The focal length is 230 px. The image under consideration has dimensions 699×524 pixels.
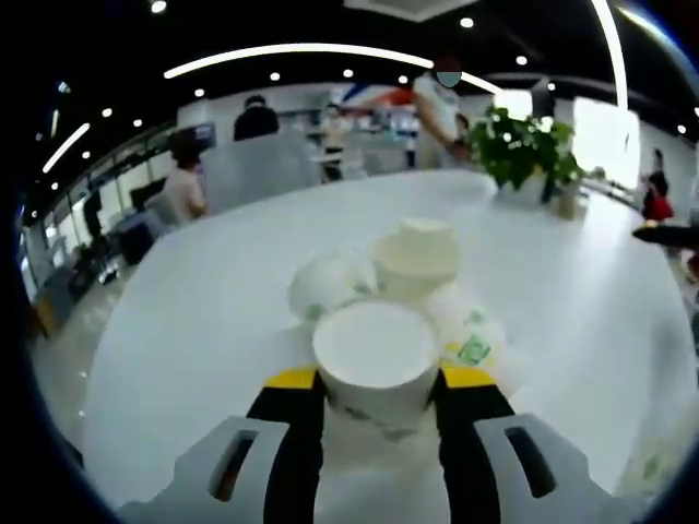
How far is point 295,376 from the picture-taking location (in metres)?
0.095

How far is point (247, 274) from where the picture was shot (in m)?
0.325

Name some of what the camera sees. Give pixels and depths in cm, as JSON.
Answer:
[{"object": "potted green plant", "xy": [522, 153], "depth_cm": 46.3}, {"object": "white table", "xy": [197, 317], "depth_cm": 23.8}, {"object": "white paper cup", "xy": [377, 355], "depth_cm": 8.7}]

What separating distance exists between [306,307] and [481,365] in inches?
5.57

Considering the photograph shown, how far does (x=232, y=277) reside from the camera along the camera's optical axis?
31.9cm

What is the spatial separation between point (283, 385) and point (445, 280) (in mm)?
129

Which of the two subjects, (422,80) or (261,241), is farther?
(422,80)

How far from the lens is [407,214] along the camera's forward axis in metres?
0.510

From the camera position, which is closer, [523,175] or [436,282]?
[436,282]

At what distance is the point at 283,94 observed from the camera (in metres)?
3.456

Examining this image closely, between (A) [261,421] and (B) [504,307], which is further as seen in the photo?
(B) [504,307]

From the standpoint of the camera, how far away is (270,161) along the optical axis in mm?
768

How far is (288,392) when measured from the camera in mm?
83

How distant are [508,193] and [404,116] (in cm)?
495.9

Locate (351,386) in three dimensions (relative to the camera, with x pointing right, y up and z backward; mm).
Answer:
(-8, -44, -79)

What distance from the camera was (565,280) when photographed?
264 millimetres

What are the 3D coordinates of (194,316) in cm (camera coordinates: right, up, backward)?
(-23.9, -6.4, -24.0)

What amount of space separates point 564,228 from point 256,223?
0.794 meters
